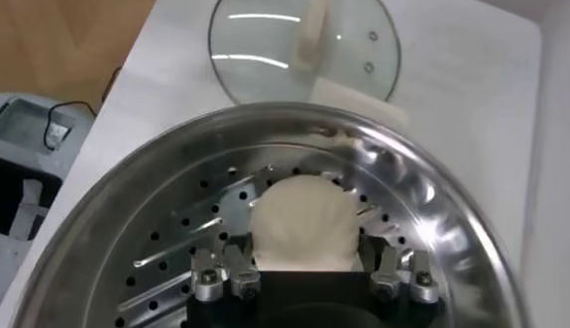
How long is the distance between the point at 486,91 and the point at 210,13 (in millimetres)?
434

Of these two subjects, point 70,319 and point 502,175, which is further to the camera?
point 502,175

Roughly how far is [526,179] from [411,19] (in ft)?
0.982

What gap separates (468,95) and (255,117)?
40.9 cm

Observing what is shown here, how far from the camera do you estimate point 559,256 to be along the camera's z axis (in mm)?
391

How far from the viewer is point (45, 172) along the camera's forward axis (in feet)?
2.778

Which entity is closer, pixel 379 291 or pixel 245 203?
pixel 379 291

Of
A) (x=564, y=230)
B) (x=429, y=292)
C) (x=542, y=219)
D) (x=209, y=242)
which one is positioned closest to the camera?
(x=429, y=292)

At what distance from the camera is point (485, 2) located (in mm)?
542

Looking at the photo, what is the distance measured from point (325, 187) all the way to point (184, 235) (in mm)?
114

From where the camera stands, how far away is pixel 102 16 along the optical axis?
4.068 feet

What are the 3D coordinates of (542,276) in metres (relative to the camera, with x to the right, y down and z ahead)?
(0.328, 0.144, 0.404)

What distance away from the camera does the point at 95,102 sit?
45.74 inches

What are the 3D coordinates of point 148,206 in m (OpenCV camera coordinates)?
(-0.101, 0.031, 0.240)

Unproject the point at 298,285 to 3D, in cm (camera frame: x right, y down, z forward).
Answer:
(0.7, 5.8, 15.3)

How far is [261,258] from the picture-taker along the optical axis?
0.729 feet

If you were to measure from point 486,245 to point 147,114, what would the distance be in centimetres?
39.5

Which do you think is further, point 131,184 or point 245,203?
point 245,203

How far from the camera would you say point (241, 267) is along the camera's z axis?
16.0 cm

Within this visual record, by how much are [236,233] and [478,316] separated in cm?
18.3

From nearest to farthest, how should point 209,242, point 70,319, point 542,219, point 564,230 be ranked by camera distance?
point 70,319 < point 209,242 < point 564,230 < point 542,219

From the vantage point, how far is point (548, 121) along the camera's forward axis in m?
0.479

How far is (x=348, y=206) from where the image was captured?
0.759 ft
